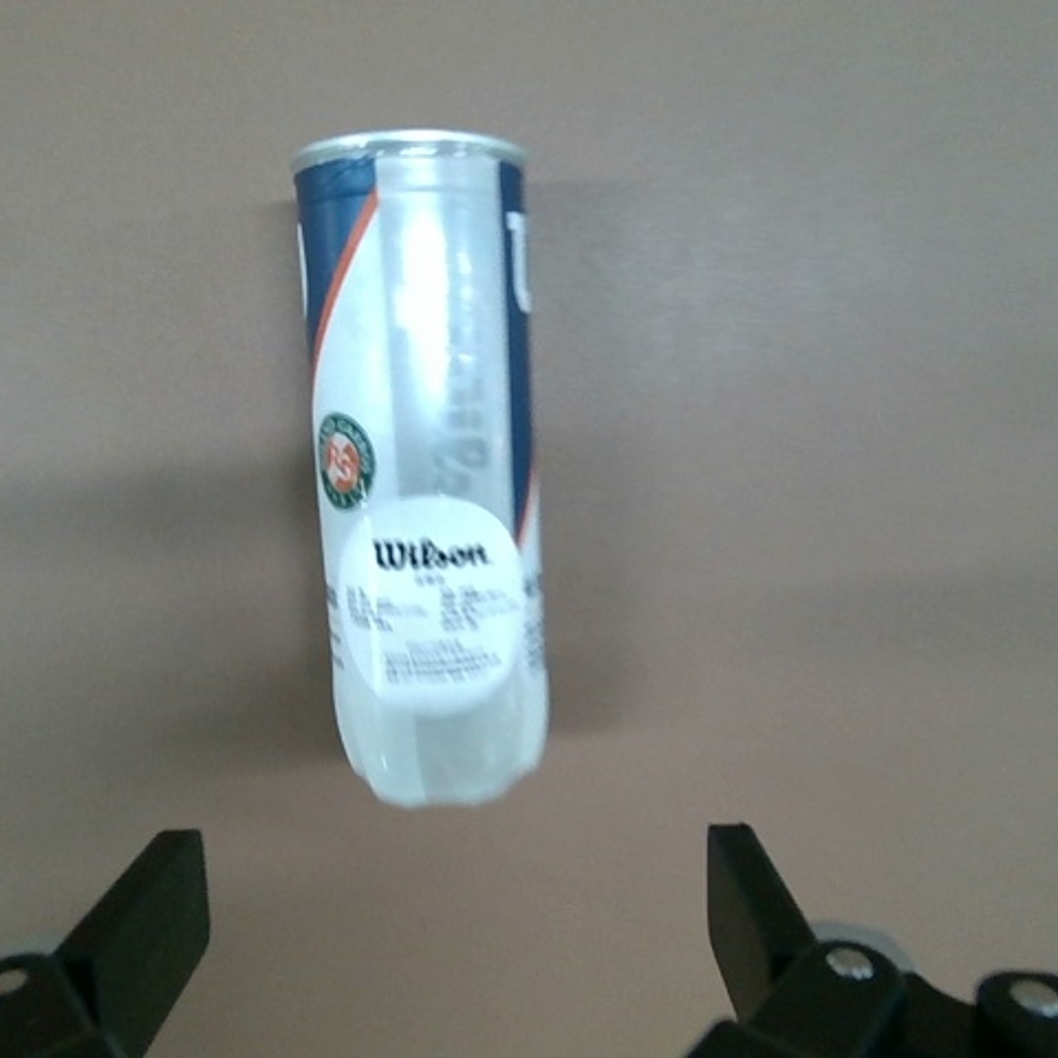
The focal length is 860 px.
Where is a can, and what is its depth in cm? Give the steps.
Pixel: (413, 225)
Edges: (407, 130), (445, 801)
Span in pixels = sqrt((445 - 407)^2 + (801 - 130)^2) = 672 px
Real span: about 20.8 cm
Distance = focal length * real span / span in pixels = 860 * 20.8 / 672 = 26.6 cm
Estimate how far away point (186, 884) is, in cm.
14.2
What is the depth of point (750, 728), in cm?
34.9
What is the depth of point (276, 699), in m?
0.345
